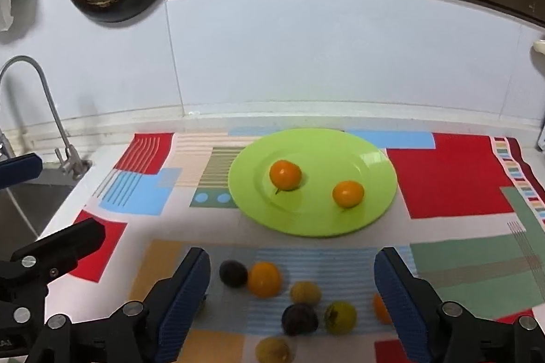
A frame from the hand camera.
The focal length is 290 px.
Sweeping a vertical line from the image's left edge toward its right, would it reach the smooth orange at (265, 280) before the faucet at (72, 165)?
no

Is the pixel column number of the faucet lower than that of the image's centre column?
yes

